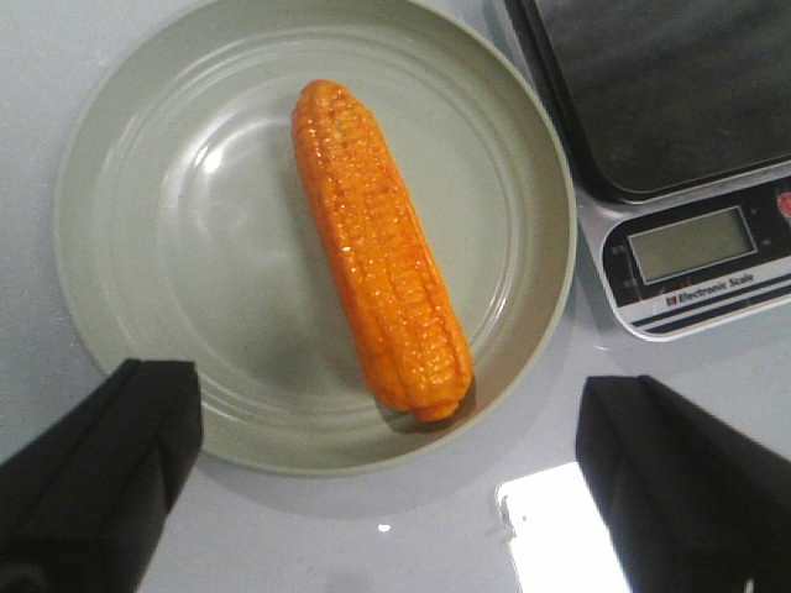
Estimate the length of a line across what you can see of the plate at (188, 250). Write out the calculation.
Physical span ≈ 19.4 cm
Edges: (54, 237), (575, 237)
Apparent span = 575 − 54 = 521 px
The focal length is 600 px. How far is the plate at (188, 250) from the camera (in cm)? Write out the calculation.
Depth = focal length × physical span ÷ apparent span = 600 × 19.4 ÷ 521 = 22.3 cm
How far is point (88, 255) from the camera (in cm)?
22.6
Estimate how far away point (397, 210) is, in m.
0.219
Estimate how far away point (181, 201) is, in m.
0.248
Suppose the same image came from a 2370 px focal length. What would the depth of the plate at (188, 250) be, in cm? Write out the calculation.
Depth = focal length × physical span ÷ apparent span = 2370 × 19.4 ÷ 521 = 88.2 cm
